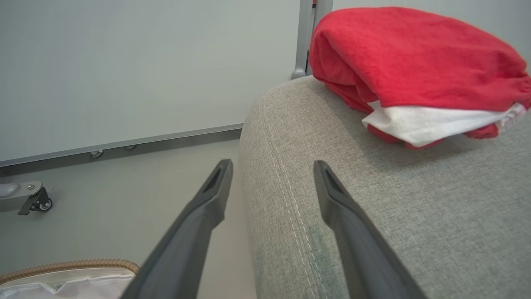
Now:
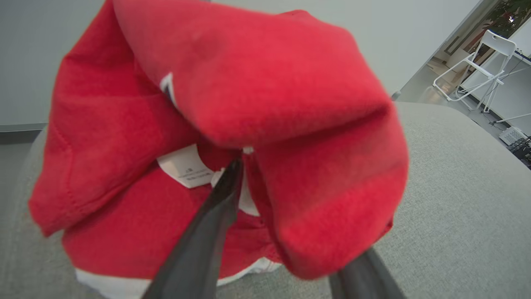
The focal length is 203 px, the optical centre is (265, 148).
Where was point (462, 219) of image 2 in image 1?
out of view
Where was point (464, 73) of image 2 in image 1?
out of view
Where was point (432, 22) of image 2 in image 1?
out of view
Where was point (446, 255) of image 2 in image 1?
out of view
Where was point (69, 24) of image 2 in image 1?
[229, 49]
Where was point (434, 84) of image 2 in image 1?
out of view
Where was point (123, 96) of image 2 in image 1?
[358, 40]
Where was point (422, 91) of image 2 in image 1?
out of view
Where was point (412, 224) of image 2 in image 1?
out of view
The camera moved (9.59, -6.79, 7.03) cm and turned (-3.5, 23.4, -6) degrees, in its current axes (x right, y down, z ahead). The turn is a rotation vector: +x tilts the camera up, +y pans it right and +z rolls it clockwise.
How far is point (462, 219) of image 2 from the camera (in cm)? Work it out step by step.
In image 1: out of view, so can't triangulate
Estimated depth ≈ 22.5 cm
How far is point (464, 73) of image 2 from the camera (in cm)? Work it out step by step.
In image 1: out of view, so can't triangulate
Estimated depth ≈ 256.6 cm
